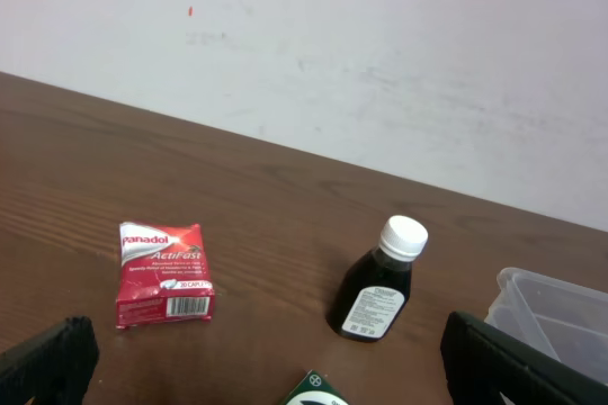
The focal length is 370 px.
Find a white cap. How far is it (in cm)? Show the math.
Pixel: (404, 235)
Edge pixels: (383, 228), (422, 248)
Size in the image = √((422 - 383)² + (248 - 228)²) = 44 px
Actual size ≈ 3.0 cm
Depth = focal length · actual size / size in the image = 370 · 3.0 / 44 = 25.2 cm
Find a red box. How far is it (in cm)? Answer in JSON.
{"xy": [166, 294], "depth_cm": 26.5}
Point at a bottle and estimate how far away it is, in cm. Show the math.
Pixel: (374, 291)
Edge pixels: (353, 265), (409, 293)
Size in the image = √((409 - 353)² + (293 - 265)²) = 63 px
Actual size ≈ 4.6 cm
Depth = focal length · actual size / size in the image = 370 · 4.6 / 63 = 27.0 cm
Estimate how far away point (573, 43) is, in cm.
47.8
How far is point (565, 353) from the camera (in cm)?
29.9
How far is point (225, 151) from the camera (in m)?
0.55
